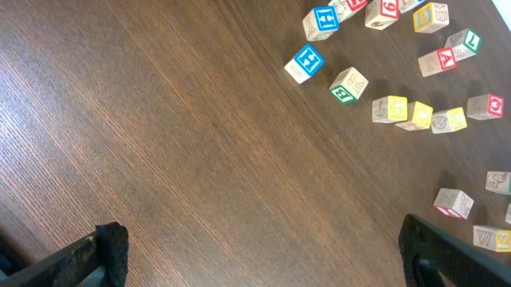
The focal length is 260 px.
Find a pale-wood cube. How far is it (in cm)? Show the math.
Pixel: (417, 123)
Endpoints: (411, 130), (421, 103)
Size in the image = sqrt((421 - 411)^2 + (130 - 103)^2) = 29 px
Actual size: about 3.8 cm
Distance = focal length * actual size / size in the image = 260 * 3.8 / 29 = 34.1 cm
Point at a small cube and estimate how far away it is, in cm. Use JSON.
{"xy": [432, 15], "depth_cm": 36.4}
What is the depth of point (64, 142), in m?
0.26
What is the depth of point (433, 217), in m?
0.38
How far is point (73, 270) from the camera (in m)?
0.07
